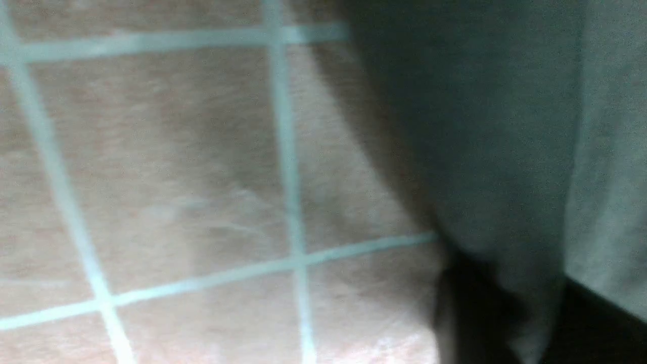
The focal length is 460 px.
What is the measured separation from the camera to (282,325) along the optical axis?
10.0 centimetres

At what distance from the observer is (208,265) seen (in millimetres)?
88

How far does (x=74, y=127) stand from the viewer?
0.240 feet

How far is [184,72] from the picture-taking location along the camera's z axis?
0.234ft

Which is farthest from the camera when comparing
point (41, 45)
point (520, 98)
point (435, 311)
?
point (435, 311)

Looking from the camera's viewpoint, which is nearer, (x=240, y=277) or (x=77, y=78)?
(x=77, y=78)

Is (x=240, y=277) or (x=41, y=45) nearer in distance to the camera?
(x=41, y=45)

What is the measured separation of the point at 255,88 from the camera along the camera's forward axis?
7.6 cm

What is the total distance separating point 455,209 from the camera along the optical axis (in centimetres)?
9.6

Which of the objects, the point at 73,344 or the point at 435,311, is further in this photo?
the point at 435,311

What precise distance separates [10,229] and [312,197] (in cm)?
5.2

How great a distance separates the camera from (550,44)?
0.085 m

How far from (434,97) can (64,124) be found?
62 millimetres

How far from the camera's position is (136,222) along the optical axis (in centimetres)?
8.0

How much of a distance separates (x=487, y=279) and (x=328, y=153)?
4.9 centimetres

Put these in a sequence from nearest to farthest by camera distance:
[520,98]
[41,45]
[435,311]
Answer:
[41,45] < [520,98] < [435,311]

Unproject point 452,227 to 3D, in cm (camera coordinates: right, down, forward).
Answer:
(2.6, 0.8, 9.8)

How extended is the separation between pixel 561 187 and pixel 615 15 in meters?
0.036

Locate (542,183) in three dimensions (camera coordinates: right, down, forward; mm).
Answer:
(45, -1, 98)

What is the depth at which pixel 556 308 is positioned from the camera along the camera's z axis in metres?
0.106

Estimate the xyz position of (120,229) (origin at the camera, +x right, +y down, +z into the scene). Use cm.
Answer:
(-3.7, 0.7, 8.0)

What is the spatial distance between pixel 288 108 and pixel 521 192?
0.053 m

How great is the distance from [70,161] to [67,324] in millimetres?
34
